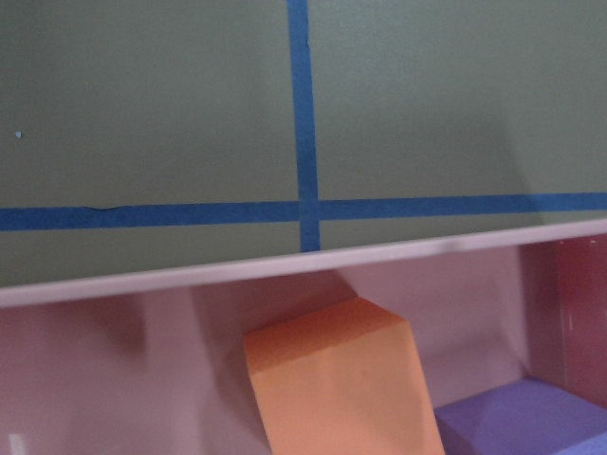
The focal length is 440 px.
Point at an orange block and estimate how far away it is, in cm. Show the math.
Position in the image: (336, 373)
Edge pixels: (260, 413), (421, 370)
Size in the image = sqrt((421 - 260)^2 + (413 - 370)^2) = 167 px
Physical size: about 6.1 cm
Depth = focal length * physical size / size in the image = 440 * 6.1 / 167 = 16.1 cm
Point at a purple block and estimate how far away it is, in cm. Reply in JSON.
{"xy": [524, 417], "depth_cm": 20.2}
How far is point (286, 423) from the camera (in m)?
0.156
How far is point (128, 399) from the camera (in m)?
0.200
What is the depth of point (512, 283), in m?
0.232
